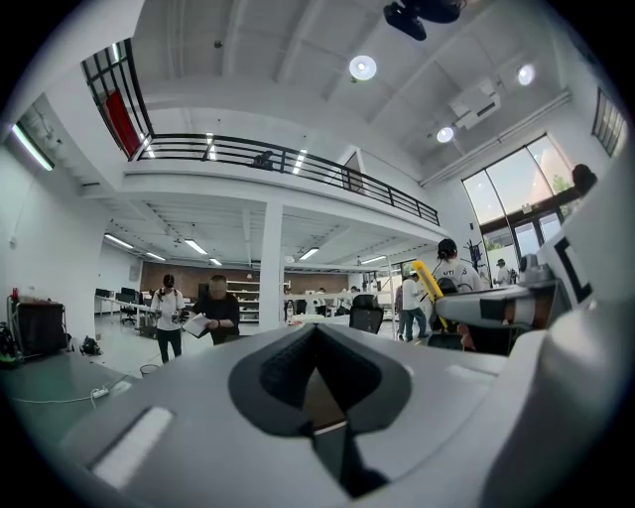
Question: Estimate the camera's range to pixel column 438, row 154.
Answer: I'd estimate 3.965 meters.

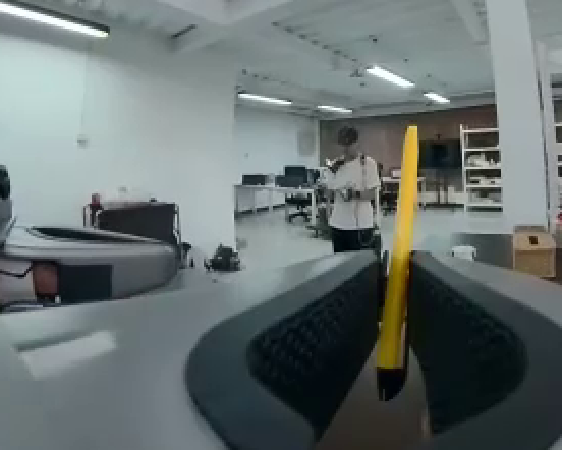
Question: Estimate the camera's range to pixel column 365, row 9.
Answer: I'd estimate 2.228 meters.

